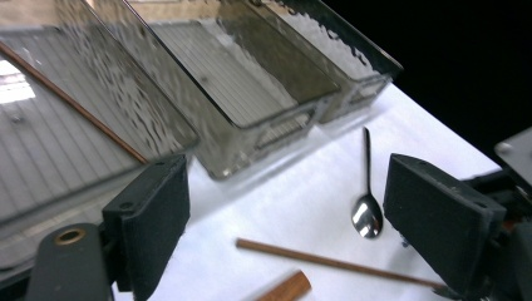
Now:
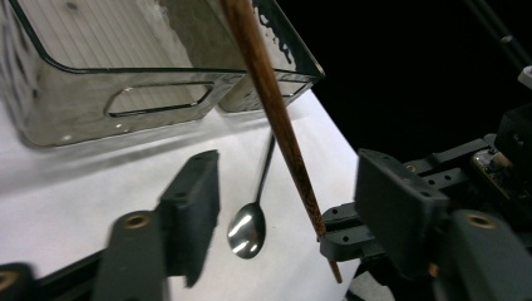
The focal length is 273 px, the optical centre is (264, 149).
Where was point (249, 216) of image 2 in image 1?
[365, 205]
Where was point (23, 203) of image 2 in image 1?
[224, 215]
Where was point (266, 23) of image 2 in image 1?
[335, 36]
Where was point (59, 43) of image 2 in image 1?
hidden
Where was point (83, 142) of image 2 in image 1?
[240, 170]
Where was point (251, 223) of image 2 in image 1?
[369, 211]
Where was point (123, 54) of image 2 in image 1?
[241, 101]
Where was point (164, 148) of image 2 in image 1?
[288, 163]
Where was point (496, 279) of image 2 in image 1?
on the gripper
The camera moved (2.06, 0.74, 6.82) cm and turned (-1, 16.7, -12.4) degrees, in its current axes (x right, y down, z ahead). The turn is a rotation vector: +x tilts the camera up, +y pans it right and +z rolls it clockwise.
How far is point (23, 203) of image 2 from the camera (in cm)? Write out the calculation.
In image 1: (224, 215)
Lens distortion: small
Corrected for the turn = (224, 215) rotated by (1, -16.7, 12.4) degrees = (123, 196)
Parallax in x = 123 − 23 = 100 px
Pixels from centre = 123 − 264 = -141 px
Depth = (focal length × move right − pixels from centre × move ahead) / parallax = (273 × 2.06 − (-141) × 6.82) / 100 = (562.38 − (-961.62)) / 100 = 1524 / 100 = 15.2 cm
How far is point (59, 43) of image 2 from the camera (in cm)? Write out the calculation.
In image 1: hidden, so can't triangulate
Depth by eye ≈ 21.0 cm
